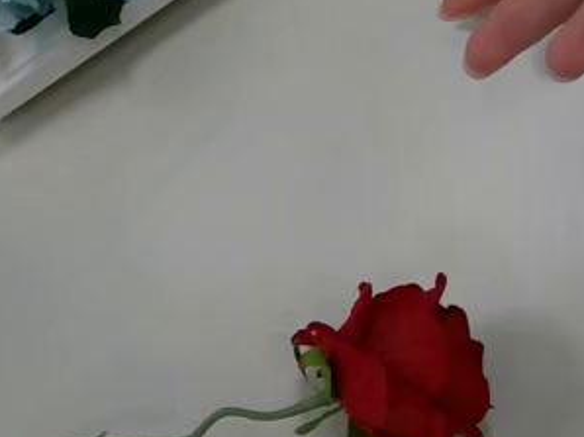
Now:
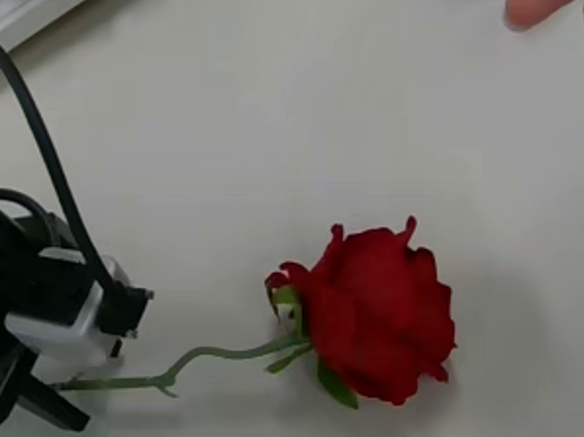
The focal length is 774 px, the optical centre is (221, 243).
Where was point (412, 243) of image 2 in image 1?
[443, 301]
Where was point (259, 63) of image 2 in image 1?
[278, 111]
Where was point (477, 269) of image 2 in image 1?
[509, 323]
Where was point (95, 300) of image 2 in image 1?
moved
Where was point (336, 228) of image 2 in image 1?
[363, 286]
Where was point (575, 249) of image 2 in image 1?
out of view
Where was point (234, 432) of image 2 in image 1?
out of view
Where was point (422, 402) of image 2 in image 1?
out of view
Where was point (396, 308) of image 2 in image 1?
[429, 370]
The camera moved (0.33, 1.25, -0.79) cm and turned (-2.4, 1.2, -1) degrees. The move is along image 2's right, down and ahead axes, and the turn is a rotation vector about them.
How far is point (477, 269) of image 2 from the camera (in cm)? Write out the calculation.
Same point in image 1: (509, 323)
Lens distortion: small
Without the rotation = (509, 323) rotated by (2.4, -1.2, 1) degrees = (489, 295)
Parallax in y = 295 - 269 = 26 px
Pixels from centre = 295 - 243 = 52 px
Depth = (focal length * move down - pixels from centre * move ahead) / parallax = (774 * 1.25 - 52 * (-0.79)) / 26 = (967.5 - (-41.08)) / 26 = 1008.58 / 26 = 38.8 cm
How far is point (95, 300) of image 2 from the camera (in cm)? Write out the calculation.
Same point in image 1: it moved, so can't triangulate
Depth by eye ≈ 30.5 cm
